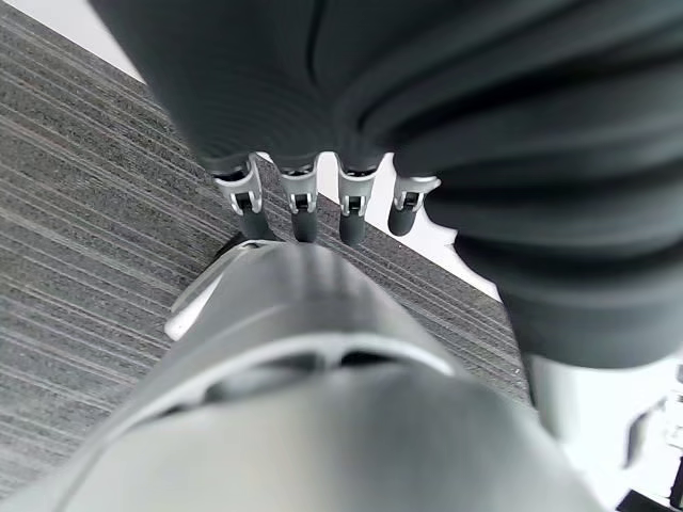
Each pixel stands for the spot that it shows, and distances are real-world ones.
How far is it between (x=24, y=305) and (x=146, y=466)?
0.624 meters

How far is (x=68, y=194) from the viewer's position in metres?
0.495

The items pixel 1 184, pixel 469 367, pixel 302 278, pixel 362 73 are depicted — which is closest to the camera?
pixel 362 73

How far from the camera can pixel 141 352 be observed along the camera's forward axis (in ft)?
1.810

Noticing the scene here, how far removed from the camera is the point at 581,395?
12.3cm

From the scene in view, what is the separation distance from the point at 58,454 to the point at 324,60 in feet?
2.378

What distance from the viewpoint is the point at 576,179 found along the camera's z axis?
0.065 metres

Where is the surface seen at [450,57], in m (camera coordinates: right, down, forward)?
(0.016, -0.035, 0.054)

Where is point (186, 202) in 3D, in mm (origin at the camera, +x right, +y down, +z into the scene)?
(-260, -118, 538)

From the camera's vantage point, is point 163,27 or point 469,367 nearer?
point 163,27

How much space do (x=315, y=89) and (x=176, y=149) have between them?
54.6 cm

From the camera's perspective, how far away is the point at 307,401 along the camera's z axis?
73 millimetres

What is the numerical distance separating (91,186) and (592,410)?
2.081 feet

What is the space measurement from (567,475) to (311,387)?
0.057m

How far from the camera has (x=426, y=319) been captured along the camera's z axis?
68.2 centimetres

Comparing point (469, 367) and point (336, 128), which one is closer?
point (336, 128)

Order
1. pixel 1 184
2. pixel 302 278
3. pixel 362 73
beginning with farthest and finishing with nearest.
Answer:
pixel 1 184, pixel 302 278, pixel 362 73

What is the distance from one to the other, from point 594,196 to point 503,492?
0.199 feet

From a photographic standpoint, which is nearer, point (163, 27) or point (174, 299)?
point (163, 27)

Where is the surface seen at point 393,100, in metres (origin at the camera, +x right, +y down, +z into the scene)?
(0.009, -0.034, 0.065)

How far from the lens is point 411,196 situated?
204 millimetres

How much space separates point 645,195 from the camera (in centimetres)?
6.1

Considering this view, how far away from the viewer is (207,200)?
0.545 m
